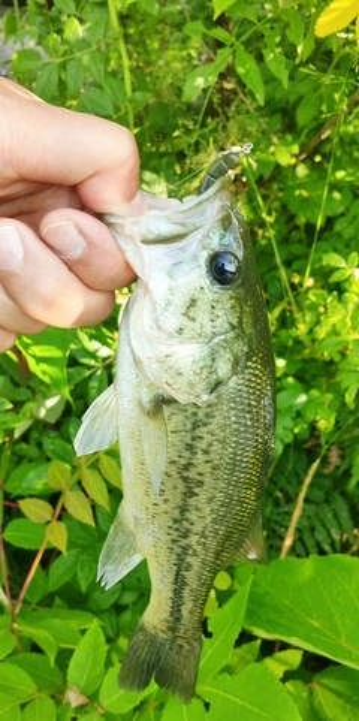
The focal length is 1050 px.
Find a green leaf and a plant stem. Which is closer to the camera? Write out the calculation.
Green leaf: pixel (223, 633), depth ≈ 32.3 cm
Plant stem: pixel (272, 241), depth ≈ 41.9 cm
Compare the depths: 32.3 < 41.9
Closer to the camera: green leaf
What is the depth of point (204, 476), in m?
0.30
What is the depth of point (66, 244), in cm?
27.9
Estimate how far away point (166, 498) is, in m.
0.31
